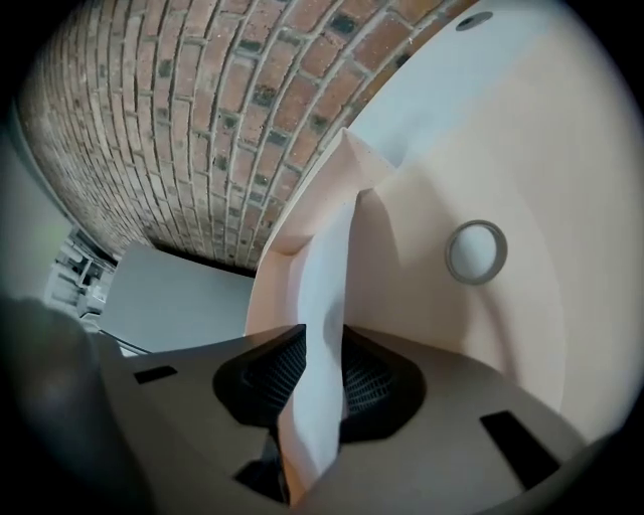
Which of the two, pixel 347,151 or pixel 225,161, is further from the camera?
Answer:
pixel 225,161
What depth does the camera see pixel 427,278 at? (Unit: millimeters)
Answer:
70
I want to know how far pixel 431,205 is from the camera. (Unit: millimeters)
Answer:
77
quick q: pixel 247,134 farther from cam than pixel 452,261? (yes/no)
Answer:
Yes.
